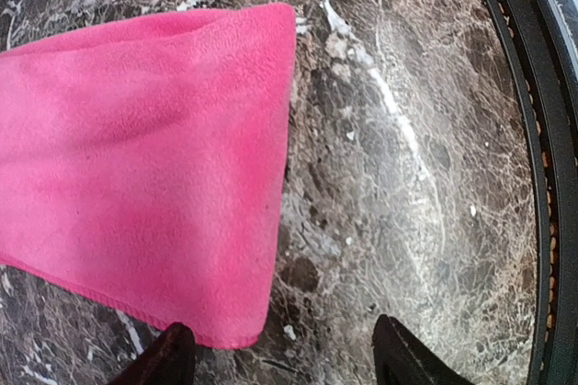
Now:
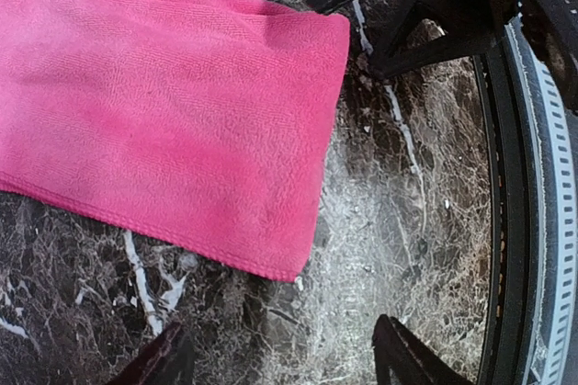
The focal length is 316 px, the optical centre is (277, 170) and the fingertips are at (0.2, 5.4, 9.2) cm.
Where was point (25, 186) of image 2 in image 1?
[11, 261]
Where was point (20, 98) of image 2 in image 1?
out of view
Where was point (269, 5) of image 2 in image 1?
[196, 14]
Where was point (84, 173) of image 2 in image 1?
[45, 247]
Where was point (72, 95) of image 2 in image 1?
[27, 172]
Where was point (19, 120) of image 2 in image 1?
out of view
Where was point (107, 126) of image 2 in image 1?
[55, 200]
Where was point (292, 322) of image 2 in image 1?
[289, 371]
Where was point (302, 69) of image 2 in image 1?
[230, 96]
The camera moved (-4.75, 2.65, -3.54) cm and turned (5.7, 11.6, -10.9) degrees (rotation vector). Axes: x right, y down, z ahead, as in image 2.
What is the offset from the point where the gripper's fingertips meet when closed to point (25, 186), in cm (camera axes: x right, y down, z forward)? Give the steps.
Same point in image 1: (11, 261)
Lens distortion: too large to triangulate
Estimated depth ≈ 13.4 cm
Right of the camera ≈ -13.7 cm
Down from the camera ≈ 0.9 cm
Offset = (right, down, depth) − fingertips = (-13.7, 0.9, 13.4) − (0.2, 5.4, 9.2) = (-13.9, -4.5, 4.2) cm
Would the fingertips close on that exact spot? no
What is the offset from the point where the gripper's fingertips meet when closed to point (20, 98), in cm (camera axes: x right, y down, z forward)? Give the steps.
Same point in image 1: out of view, so can't triangulate
Estimated depth ≈ 13.9 cm
Right of the camera ≈ -15.0 cm
Down from the camera ≈ -4.2 cm
Offset = (right, down, depth) − fingertips = (-15.0, -4.2, 13.9) − (0.2, 5.4, 9.2) = (-15.2, -9.6, 4.7) cm
Would the fingertips close on that exact spot? no
